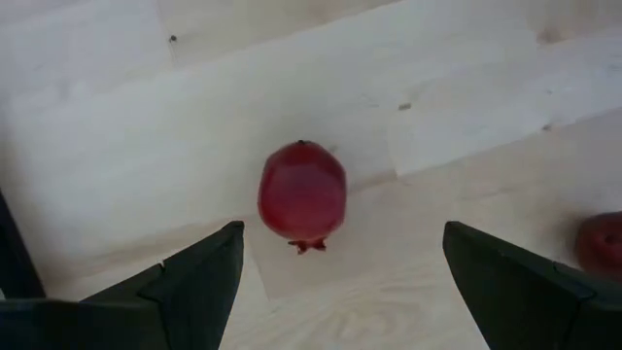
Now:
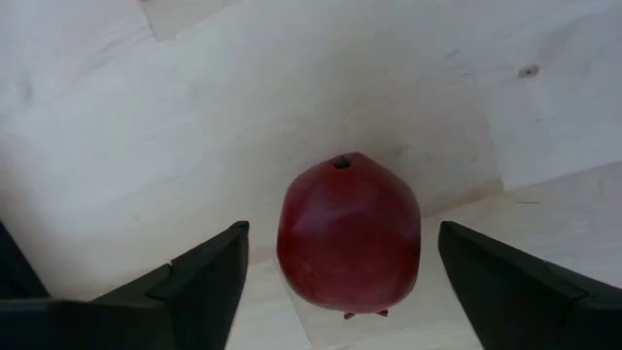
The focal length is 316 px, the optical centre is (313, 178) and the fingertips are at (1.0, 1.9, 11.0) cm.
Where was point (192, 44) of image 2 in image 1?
[200, 73]
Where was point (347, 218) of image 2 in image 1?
[305, 174]
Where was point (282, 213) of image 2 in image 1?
[263, 172]
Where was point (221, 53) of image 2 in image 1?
[218, 81]
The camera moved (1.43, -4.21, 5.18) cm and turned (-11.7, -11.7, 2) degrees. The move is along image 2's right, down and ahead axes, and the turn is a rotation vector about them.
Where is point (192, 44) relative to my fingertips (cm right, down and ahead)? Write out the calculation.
In image 1: (200, 73)
Lens distortion: small
Corrected for the turn = (200, 73) rotated by (11.7, 11.7, -2) degrees = (257, 6)
Parallax in x = 257 - 192 = 65 px
Pixels from centre = 257 - 313 = -56 px
Depth = (focal length * move right - pixels from centre * move ahead) / parallax = (316 * 1.43 - (-56) * 5.18) / 65 = (451.88 - (-290.08)) / 65 = 741.96 / 65 = 11.4 cm
Right of the camera = (x - centre x) * depth / focal length = (192 - 313) * 11.4 / 316 = -4.4 cm
Down from the camera = (y - centre y) * depth / focal length = (44 - 178) * 11.4 / 316 = -4.8 cm
From the fingertips = (right, down, depth) - fingertips = (-4.4, -4.8, 11.4) - (1.0, 1.9, 11.0) = (-5.4, -6.7, 0.4) cm
Between the fingers? no
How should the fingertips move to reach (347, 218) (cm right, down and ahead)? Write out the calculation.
In image 1: (305, 174)
Lens distortion: small
Corrected for the turn = (305, 174) rotated by (11.7, 11.7, -2) degrees = (370, 107)
Parallax in y = 107 - 218 = -111 px
Pixels from centre = 107 - 178 = -71 px
Depth = (focal length * move down - pixels from centre * move ahead) / parallax = (316 * (-4.21) - (-71) * 5.18) / (-111) = (-1330.36 - (-367.78)) / (-111) = -962.58 / (-111) = 8.7 cm
Right of the camera = (x - centre x) * depth / focal length = (347 - 313) * 8.7 / 316 = 0.9 cm
Down from the camera = (y - centre y) * depth / focal length = (218 - 178) * 8.7 / 316 = 1.1 cm
From the fingertips = (right, down, depth) - fingertips = (0.9, 1.1, 8.7) - (1.0, 1.9, 11.0) = (-0.1, -0.8, -2.3) cm
Between the fingers? maybe
